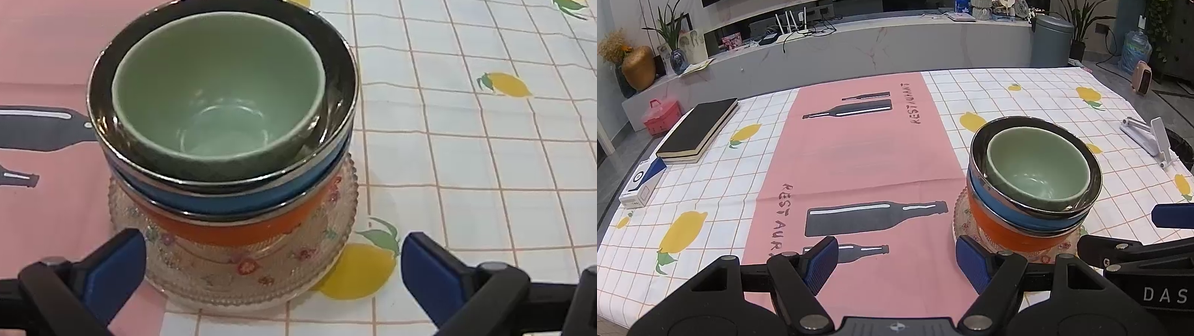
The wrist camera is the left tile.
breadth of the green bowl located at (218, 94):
100 millimetres
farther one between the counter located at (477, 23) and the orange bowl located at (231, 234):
the counter
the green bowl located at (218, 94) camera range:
268 millimetres
